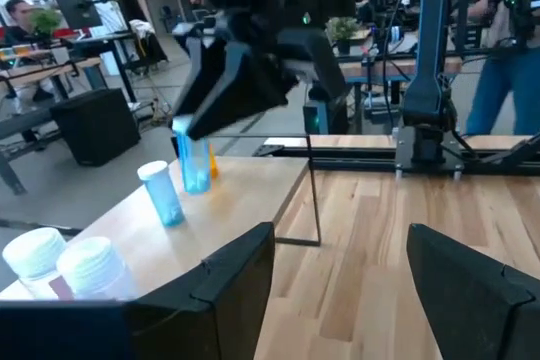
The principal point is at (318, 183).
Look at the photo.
[request] Position of the bluish bottle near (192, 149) w.r.t. the fingertips, camera axes x right, y down, z forward, in centimeters.
[reply] (-11.4, -4.7, 15.9)
